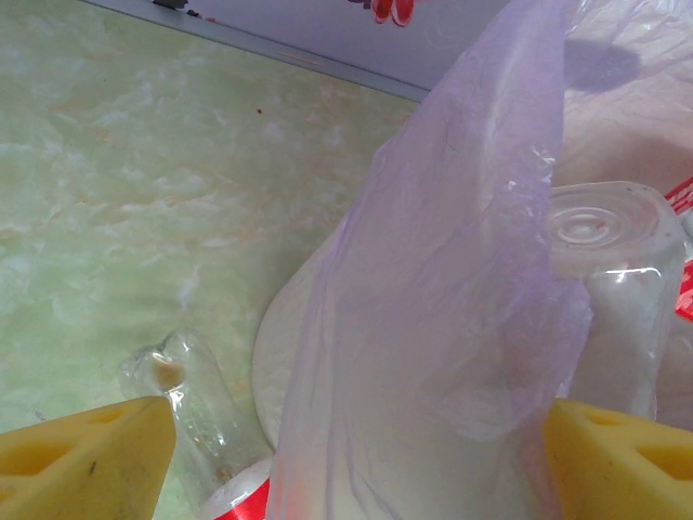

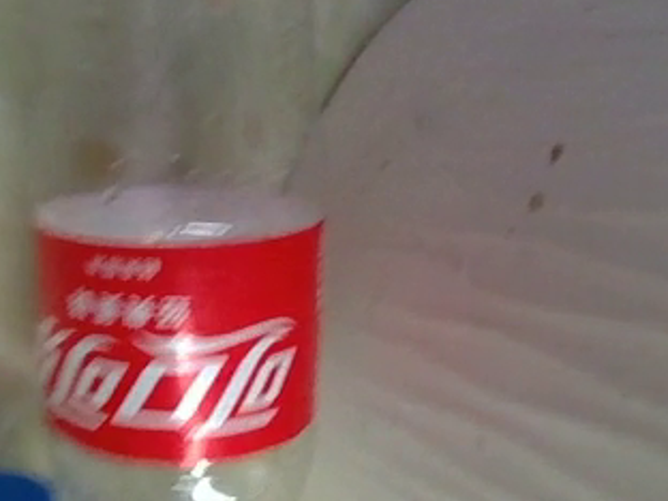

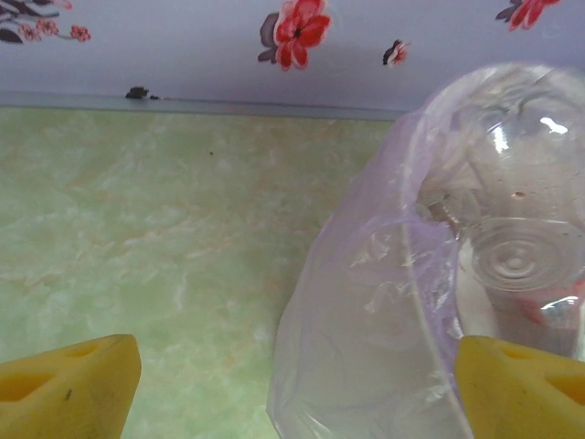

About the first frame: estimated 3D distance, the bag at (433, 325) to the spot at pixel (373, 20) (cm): 43.7
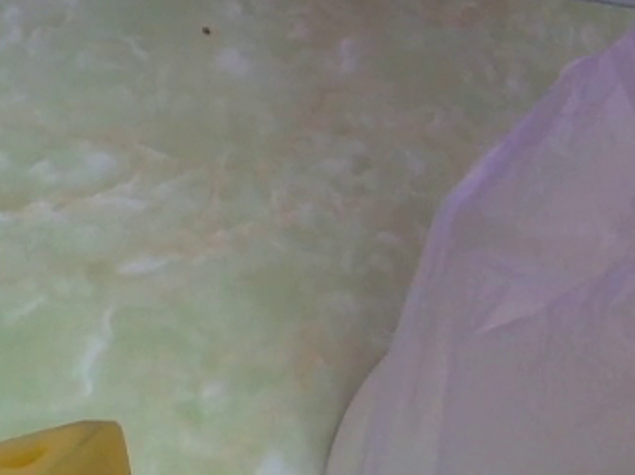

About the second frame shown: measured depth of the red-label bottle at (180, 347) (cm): 15.4
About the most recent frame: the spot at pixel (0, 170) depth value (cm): 37.7
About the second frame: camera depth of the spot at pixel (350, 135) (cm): 23.3
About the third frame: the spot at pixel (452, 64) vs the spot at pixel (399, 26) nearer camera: spot at pixel (399, 26)
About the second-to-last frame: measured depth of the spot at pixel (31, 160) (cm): 40.8
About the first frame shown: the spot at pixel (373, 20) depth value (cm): 44.2
